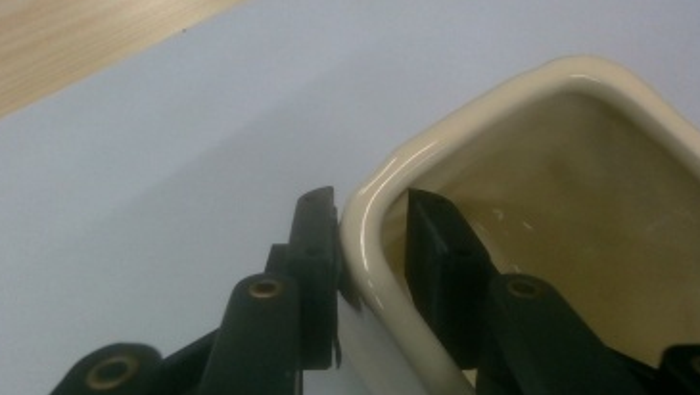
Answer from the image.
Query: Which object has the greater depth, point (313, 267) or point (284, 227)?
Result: point (284, 227)
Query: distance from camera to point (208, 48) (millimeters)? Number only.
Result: 216
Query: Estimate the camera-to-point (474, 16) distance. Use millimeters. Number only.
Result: 253
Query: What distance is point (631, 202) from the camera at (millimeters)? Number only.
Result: 92
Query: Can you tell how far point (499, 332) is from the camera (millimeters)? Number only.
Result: 63
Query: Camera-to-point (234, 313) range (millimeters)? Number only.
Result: 62
